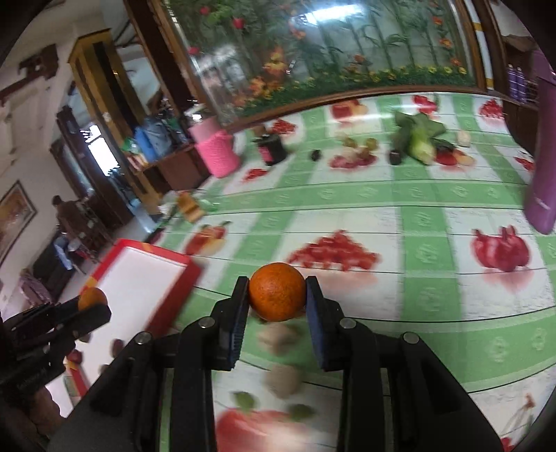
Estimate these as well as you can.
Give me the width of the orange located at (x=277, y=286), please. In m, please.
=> 0.029 m
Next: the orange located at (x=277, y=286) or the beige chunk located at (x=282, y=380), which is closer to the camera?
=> the orange
